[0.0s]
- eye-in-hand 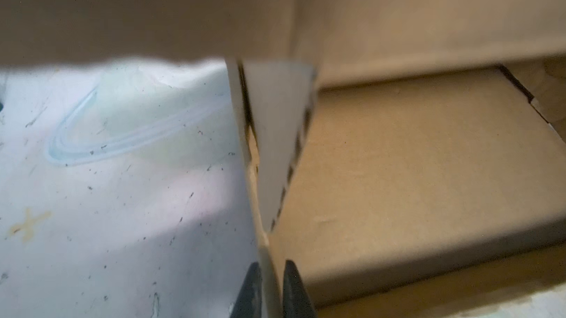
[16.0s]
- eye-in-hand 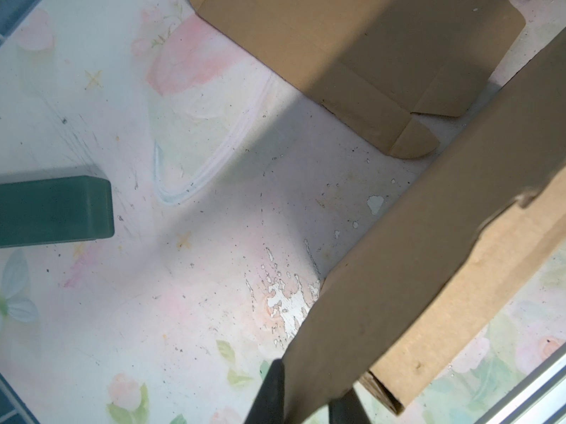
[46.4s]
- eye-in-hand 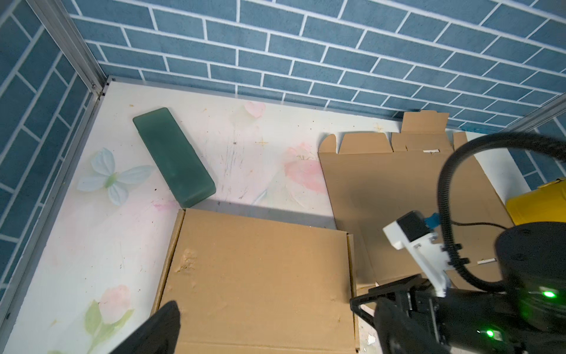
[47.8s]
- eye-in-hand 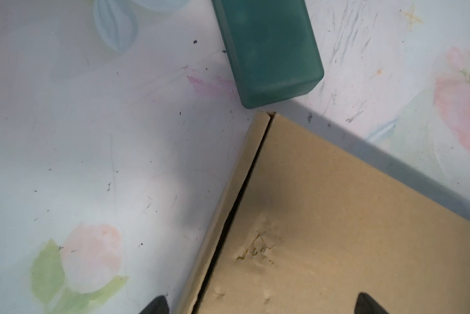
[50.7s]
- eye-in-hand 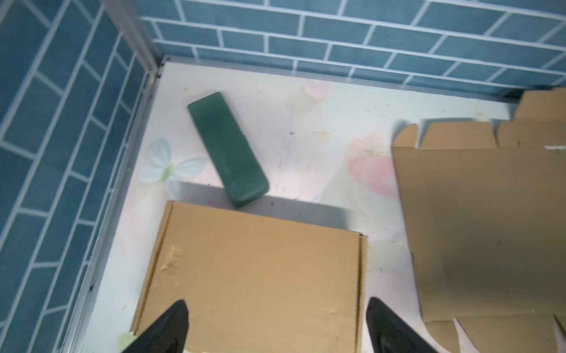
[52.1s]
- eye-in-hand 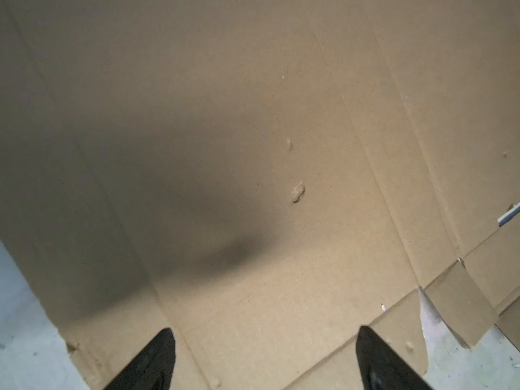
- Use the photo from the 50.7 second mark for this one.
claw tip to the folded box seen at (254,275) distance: 17.9 cm
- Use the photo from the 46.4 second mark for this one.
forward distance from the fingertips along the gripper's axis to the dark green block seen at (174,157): 29.7 cm
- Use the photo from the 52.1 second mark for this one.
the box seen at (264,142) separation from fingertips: 10.6 cm
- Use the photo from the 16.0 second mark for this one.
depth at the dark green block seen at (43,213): 27.3 cm
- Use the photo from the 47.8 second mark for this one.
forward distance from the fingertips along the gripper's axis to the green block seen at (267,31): 13.5 cm
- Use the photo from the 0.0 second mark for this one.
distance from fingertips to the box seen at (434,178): 16.5 cm
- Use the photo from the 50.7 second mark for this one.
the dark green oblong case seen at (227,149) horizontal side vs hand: left
